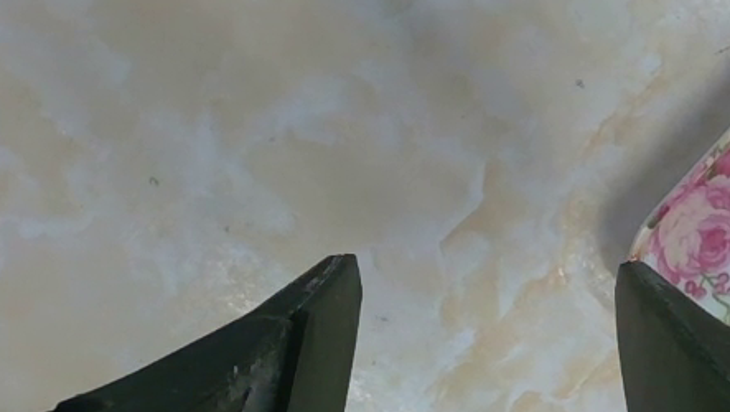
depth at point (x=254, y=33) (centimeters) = 19
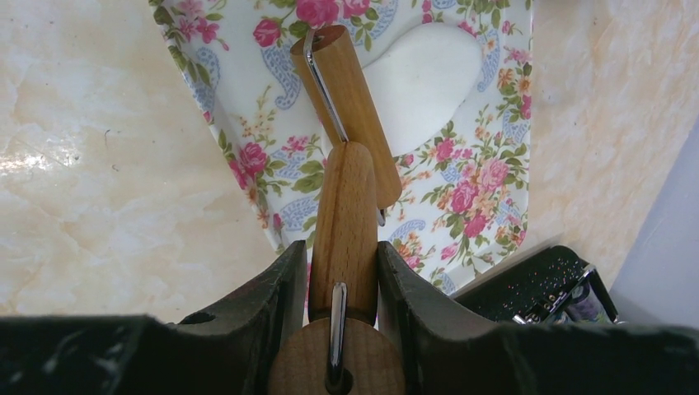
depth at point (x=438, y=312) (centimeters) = 7
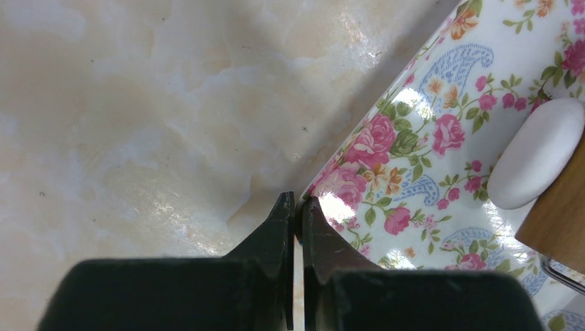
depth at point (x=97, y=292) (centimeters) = 3
